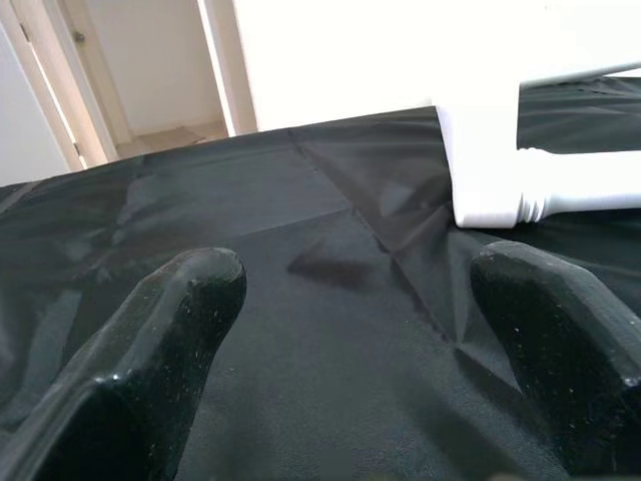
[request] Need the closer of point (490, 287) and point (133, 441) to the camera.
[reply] Point (133, 441) is closest.
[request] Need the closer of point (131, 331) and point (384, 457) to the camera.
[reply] Point (131, 331) is closest.
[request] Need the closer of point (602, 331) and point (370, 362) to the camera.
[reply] Point (602, 331) is closest.
